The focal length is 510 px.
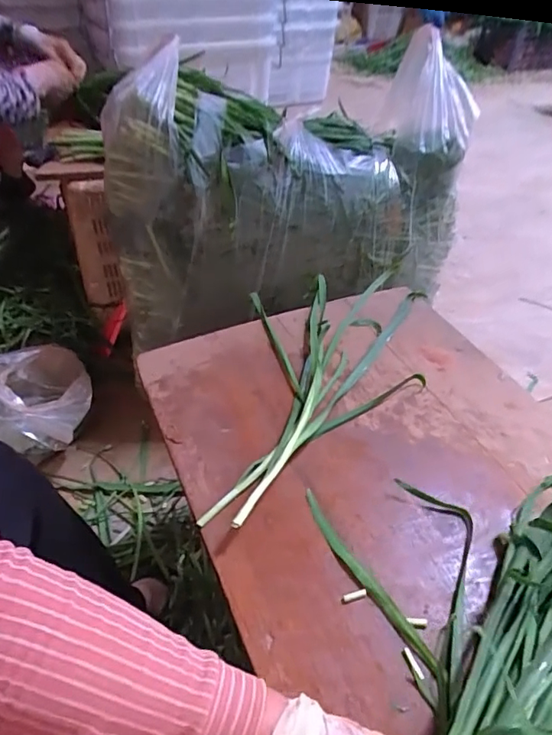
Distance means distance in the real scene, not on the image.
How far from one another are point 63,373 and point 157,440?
21.8cm

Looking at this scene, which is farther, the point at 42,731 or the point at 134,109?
the point at 134,109

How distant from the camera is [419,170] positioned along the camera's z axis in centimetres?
81.1

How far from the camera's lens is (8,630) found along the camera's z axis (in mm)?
241

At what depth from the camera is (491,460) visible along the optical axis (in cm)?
55.1

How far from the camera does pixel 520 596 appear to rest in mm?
400

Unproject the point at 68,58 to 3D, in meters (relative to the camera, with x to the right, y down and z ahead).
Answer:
(-0.454, -0.676, 1.114)

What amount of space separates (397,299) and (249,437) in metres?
0.339

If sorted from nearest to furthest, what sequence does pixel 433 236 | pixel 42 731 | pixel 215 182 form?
pixel 42 731 < pixel 215 182 < pixel 433 236

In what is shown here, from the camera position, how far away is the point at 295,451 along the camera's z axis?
1.744 feet

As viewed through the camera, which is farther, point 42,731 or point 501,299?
point 501,299

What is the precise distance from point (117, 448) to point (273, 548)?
604mm

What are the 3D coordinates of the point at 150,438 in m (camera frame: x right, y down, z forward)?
(-0.253, 0.144, 1.026)

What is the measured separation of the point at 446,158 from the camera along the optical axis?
0.805 metres

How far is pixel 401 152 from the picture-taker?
83.5 centimetres

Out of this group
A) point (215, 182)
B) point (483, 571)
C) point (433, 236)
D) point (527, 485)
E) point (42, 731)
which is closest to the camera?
point (42, 731)

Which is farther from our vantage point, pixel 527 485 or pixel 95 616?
pixel 527 485

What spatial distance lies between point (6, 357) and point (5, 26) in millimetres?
730

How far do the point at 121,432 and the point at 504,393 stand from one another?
0.729m

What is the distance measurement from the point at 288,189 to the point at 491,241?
1.037m

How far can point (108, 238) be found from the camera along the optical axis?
3.460 feet

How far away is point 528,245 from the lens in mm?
1586

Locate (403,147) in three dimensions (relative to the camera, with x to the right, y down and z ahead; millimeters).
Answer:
(207, -357, 829)
